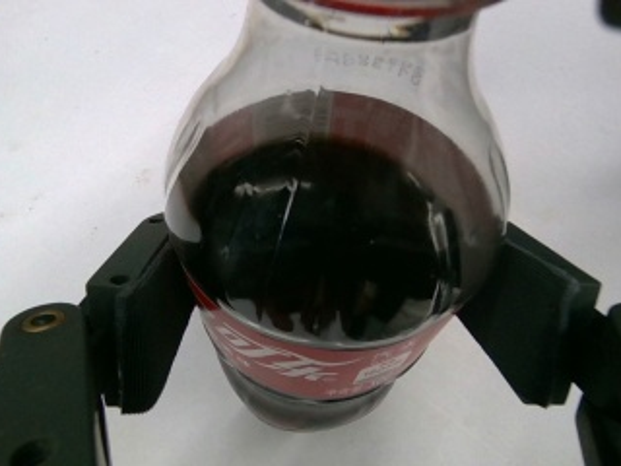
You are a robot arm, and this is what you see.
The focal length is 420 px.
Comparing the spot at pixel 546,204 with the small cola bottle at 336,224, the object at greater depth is the spot at pixel 546,204.
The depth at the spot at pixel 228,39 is 30.6 cm.
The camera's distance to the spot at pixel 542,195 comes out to 25.5 cm.
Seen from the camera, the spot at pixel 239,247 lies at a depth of 7.3 cm.
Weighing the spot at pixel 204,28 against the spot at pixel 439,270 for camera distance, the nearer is the spot at pixel 439,270.
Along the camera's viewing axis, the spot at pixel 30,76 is 27.1 cm out.
